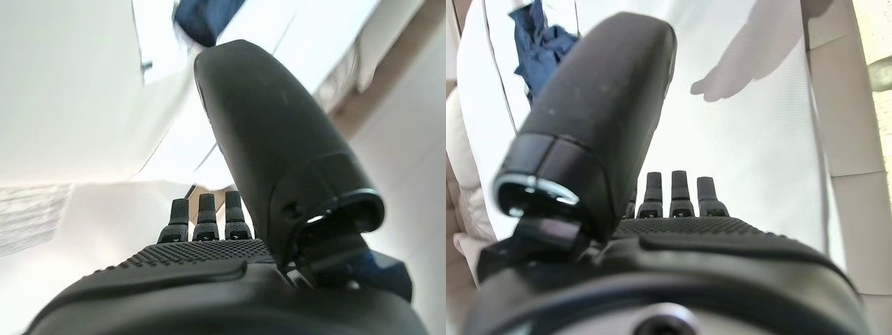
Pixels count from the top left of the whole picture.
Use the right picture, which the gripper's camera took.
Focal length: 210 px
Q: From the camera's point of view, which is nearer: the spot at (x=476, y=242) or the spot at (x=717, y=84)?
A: spot at (x=717, y=84)
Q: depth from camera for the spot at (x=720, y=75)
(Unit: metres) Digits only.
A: 0.312
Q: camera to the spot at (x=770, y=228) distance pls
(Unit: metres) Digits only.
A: 0.310
